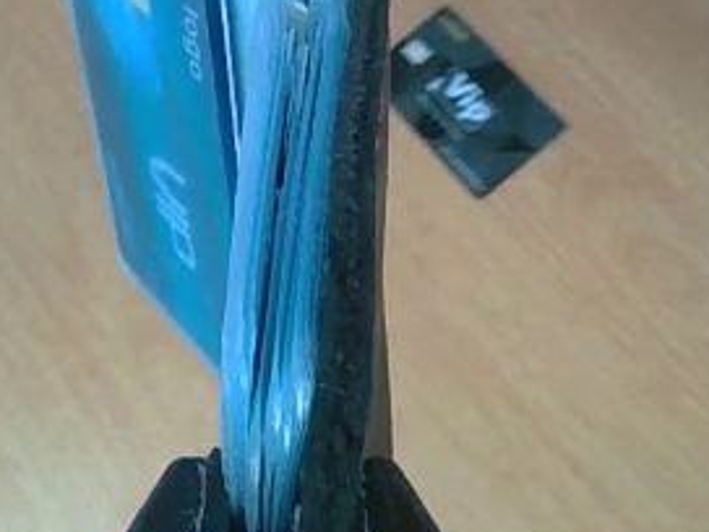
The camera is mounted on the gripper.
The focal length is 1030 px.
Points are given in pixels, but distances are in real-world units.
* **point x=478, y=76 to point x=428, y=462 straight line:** 174 millimeters
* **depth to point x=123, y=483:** 460 millimeters
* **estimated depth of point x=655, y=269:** 445 millimeters
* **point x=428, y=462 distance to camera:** 442 millimeters
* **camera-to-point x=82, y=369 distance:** 475 millimeters
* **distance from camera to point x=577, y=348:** 443 millimeters
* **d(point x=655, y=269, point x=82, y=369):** 258 millimeters
